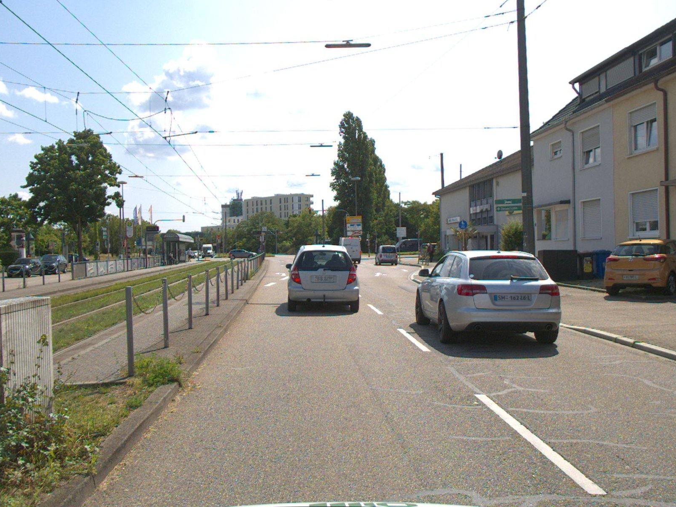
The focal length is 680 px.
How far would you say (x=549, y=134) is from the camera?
109 feet

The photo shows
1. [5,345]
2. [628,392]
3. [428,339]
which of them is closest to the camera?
[5,345]

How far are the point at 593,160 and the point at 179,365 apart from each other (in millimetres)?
25305

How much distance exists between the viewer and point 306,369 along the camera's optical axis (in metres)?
8.59

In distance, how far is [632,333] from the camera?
1188 cm

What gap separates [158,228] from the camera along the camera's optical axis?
5632cm

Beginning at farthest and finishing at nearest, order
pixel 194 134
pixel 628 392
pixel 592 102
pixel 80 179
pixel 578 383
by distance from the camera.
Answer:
pixel 80 179 > pixel 592 102 > pixel 194 134 > pixel 578 383 > pixel 628 392

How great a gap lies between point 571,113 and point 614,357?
24484 millimetres

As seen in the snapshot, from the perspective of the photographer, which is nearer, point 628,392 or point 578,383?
point 628,392

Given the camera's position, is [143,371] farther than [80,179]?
No

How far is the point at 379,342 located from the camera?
1099 centimetres

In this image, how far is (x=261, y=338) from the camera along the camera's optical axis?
11.4m

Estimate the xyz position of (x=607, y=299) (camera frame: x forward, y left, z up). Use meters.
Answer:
(18.66, -7.32, -1.20)

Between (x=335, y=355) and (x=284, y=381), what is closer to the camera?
(x=284, y=381)

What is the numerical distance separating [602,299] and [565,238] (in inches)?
539

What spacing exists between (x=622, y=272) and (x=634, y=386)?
12036 mm

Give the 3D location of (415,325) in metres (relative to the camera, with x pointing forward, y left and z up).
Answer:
(13.90, -1.57, -1.38)

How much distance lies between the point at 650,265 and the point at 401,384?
13215 millimetres

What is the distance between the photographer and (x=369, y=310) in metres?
16.8

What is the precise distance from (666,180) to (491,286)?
16109 millimetres

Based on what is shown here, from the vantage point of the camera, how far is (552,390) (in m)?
7.43

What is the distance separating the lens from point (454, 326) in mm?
10346

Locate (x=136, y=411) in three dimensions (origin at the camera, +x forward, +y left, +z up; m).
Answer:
(5.83, 1.73, -1.29)
